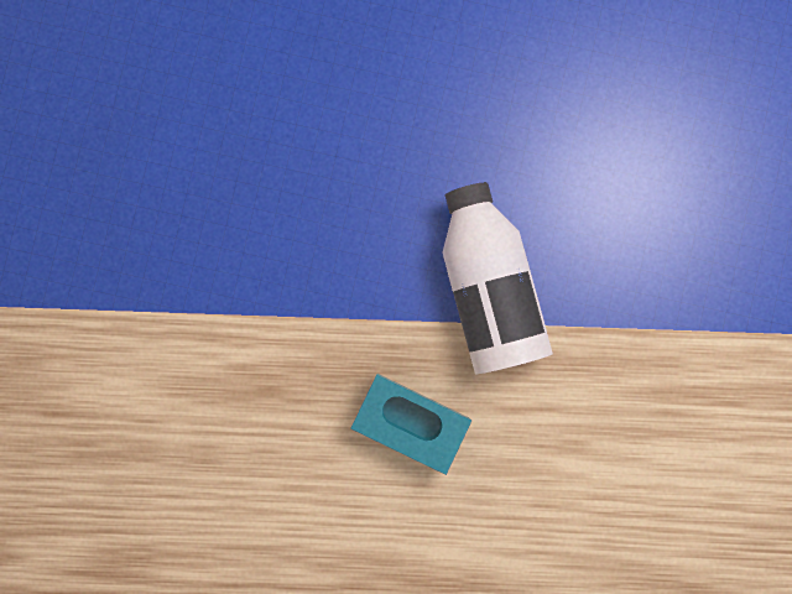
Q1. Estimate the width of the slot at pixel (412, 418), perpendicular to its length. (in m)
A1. 0.020

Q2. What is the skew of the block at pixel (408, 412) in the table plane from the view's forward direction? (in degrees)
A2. 63

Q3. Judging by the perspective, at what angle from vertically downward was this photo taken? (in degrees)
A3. 3

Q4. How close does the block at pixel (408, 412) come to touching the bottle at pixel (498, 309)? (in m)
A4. 0.028

